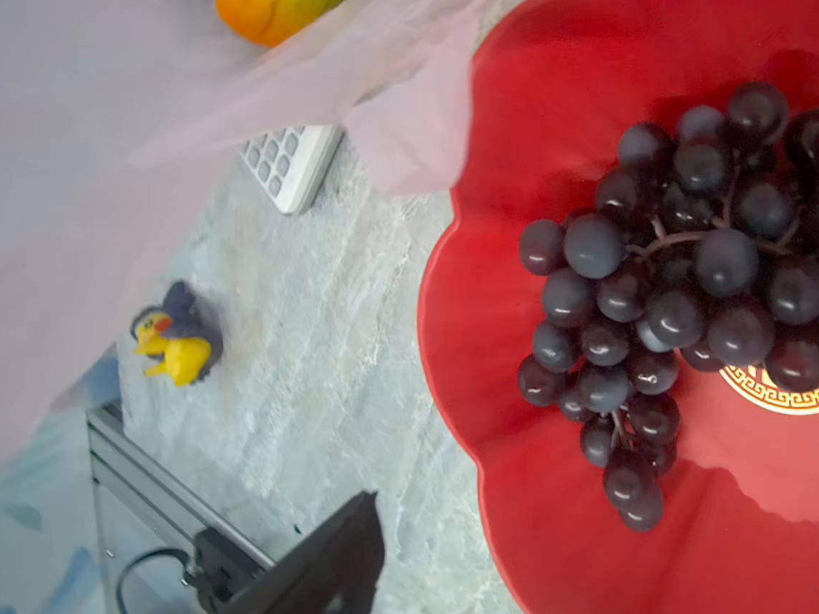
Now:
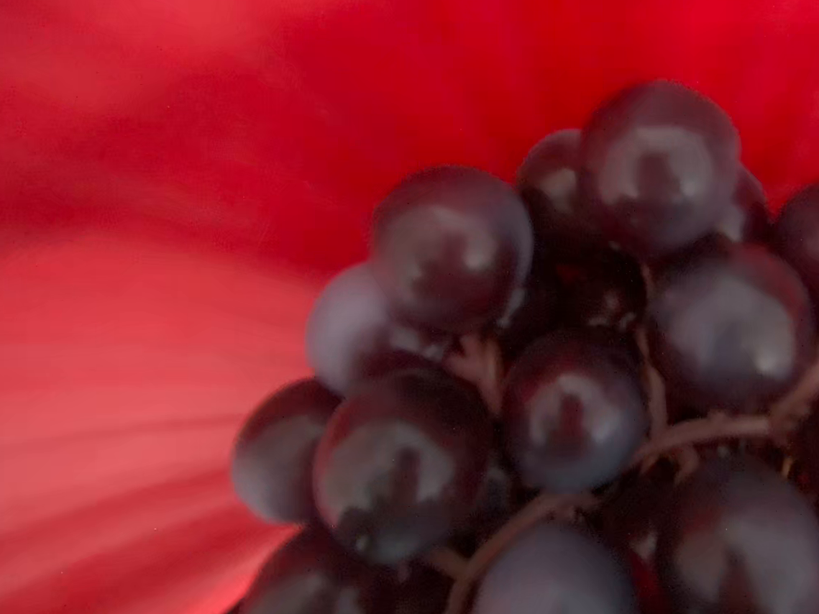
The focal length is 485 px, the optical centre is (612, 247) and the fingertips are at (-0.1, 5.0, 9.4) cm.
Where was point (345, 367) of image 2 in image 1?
[692, 136]
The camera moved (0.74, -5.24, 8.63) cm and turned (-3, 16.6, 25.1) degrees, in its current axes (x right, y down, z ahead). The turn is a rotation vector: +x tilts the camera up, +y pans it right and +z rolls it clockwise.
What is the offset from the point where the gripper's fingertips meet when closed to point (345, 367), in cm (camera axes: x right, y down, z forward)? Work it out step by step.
In image 1: (692, 136)
Lens distortion: small, but non-square pixels can throw off triangulation
Depth ~ 7.7 cm
Right of the camera = (x - centre x) * depth / focal length = (345 - 612) * 7.7 / 485 = -4.2 cm
Down from the camera = (y - centre y) * depth / focal length = (367 - 247) * 7.7 / 485 = 1.9 cm
Offset = (right, down, depth) - fingertips = (-4.2, 1.9, 7.7) - (-0.1, 5.0, 9.4) = (-4.1, -3.1, -1.7) cm
Is that point where the fingertips would close? no
